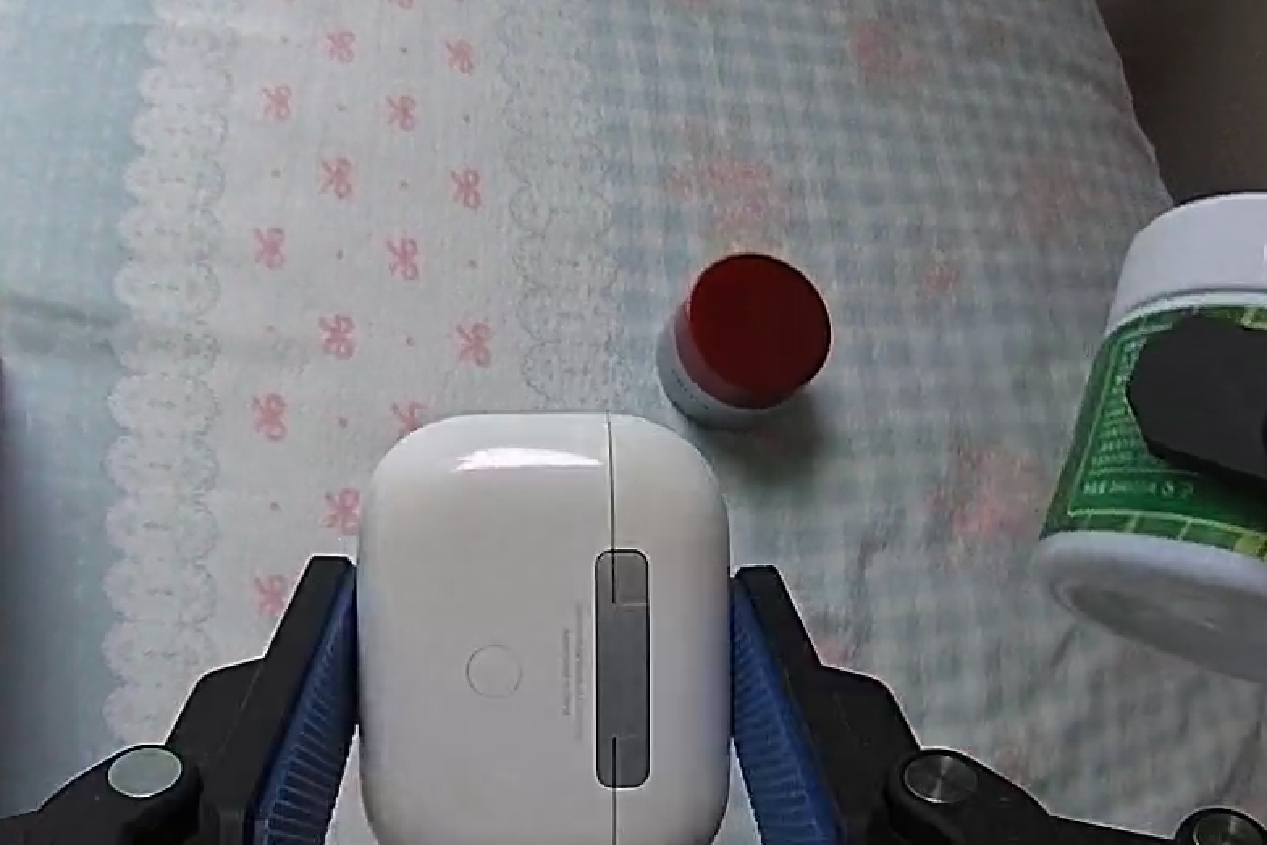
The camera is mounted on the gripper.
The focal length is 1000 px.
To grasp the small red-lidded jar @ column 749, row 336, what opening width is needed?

about 0.065 m

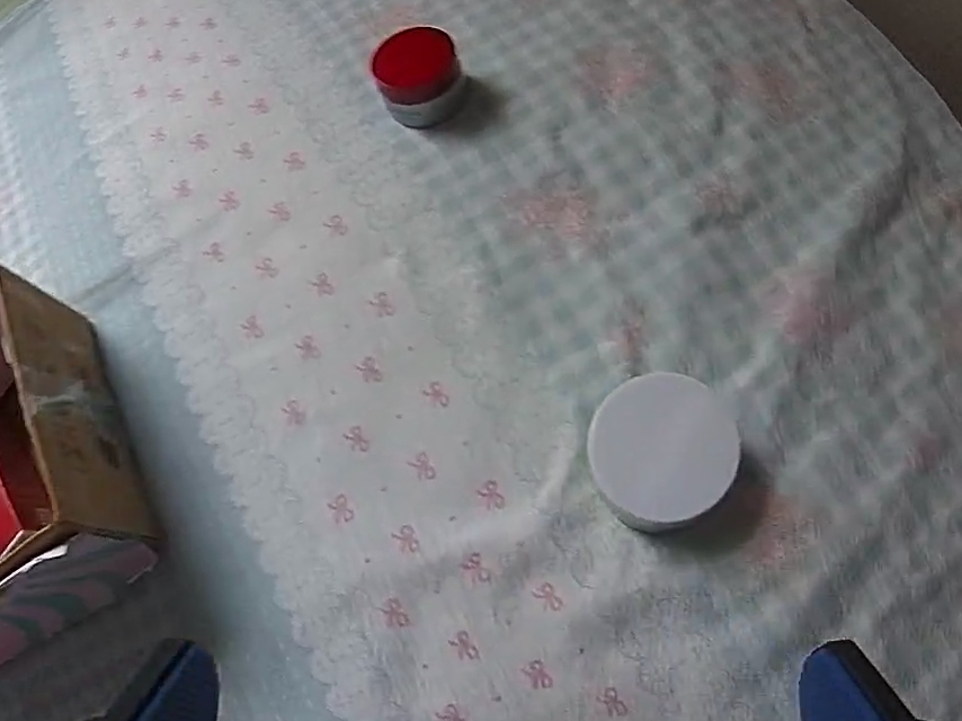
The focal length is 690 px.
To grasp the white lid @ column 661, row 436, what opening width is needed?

about 0.070 m

